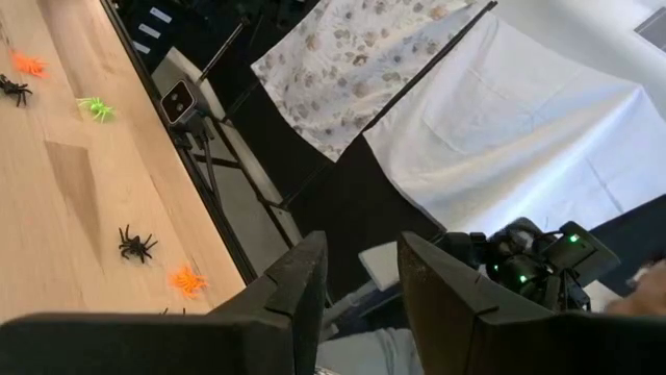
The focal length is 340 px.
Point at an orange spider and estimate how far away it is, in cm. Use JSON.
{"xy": [188, 281], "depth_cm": 28.0}
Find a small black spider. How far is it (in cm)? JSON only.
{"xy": [130, 245], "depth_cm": 26.2}
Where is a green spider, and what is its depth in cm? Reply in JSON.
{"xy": [102, 110], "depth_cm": 33.9}
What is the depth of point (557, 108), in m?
1.535
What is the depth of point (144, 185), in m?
0.315
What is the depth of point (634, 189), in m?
1.380
